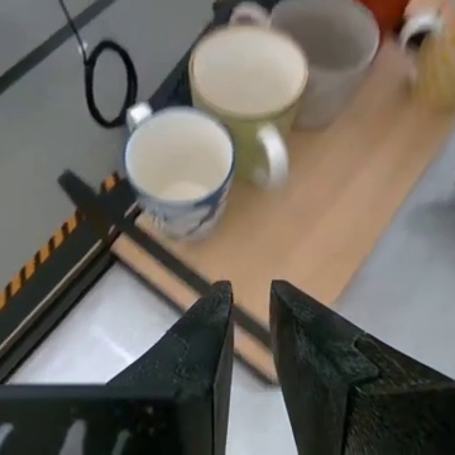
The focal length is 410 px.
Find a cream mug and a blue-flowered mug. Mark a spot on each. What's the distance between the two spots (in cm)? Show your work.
Cream mug: at (249, 70), depth ≈ 32.2 cm
Blue-flowered mug: at (178, 152), depth ≈ 30.7 cm
Difference across the image ≈ 8.7 cm
Depth difference = 32.2 − 30.7 = 1.5 cm
Total distance = √(difference across the image² + depth difference²) = √(8.7² + 1.5²) = 8.8 cm
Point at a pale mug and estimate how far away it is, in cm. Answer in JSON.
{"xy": [333, 27], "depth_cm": 38.9}
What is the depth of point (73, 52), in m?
1.638
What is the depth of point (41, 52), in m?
1.637
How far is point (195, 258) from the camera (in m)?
0.385
